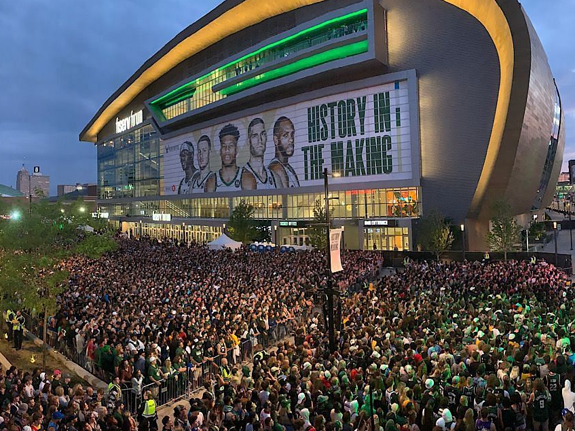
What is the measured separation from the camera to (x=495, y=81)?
3881 cm

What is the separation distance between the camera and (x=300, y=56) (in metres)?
49.3

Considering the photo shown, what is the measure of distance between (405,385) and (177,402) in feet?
20.7

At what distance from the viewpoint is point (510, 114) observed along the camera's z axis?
3612 centimetres

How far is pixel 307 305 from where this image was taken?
64.2 feet

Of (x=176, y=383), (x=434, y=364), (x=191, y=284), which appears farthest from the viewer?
(x=191, y=284)

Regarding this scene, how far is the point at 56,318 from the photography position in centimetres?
1900

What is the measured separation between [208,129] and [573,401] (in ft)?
192

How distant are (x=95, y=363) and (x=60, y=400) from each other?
4.88 metres

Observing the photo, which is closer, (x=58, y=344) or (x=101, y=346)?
(x=101, y=346)

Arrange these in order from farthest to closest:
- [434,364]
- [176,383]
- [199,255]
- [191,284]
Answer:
[199,255] → [191,284] → [176,383] → [434,364]

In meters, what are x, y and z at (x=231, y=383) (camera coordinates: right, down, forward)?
(-1.34, 4.06, 11.50)

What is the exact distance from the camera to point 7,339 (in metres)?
20.2

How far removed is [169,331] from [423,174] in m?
32.9

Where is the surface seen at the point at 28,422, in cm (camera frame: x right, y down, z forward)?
(-470, 376, 876)

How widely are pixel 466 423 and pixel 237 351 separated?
8026 millimetres

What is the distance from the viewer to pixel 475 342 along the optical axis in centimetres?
1199

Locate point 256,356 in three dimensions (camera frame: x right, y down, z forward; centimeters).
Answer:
(-76, 349, 1172)

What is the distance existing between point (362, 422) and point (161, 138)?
7075 centimetres

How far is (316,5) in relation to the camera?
5107 centimetres

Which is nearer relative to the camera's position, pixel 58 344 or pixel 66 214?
pixel 58 344

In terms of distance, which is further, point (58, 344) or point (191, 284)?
point (191, 284)

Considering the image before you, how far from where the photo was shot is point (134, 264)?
33057 millimetres
